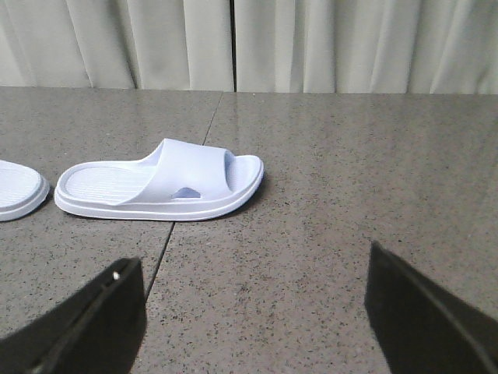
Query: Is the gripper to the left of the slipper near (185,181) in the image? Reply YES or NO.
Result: NO.
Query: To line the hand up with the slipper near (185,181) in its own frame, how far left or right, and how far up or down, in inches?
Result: left 2.8, then down 3.1
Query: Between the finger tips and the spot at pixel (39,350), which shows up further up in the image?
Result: The finger tips.
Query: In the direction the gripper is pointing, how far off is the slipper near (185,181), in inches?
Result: 11.4
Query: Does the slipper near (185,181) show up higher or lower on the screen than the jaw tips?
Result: Higher.
